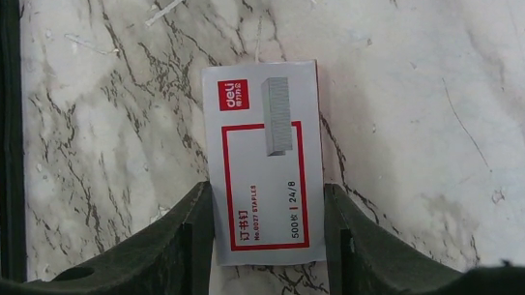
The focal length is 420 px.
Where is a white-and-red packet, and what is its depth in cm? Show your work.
Position in the image: (260, 103)
Endpoints: (258, 63), (270, 264)
Size in pixels = sqrt((270 - 258)^2 + (264 - 63)^2) = 201 px
Actual size: about 6.8 cm
Distance = focal length * actual size / size in pixels = 420 * 6.8 / 201 = 14.2 cm
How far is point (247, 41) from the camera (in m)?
0.149
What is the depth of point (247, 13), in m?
0.149
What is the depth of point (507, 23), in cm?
14.7
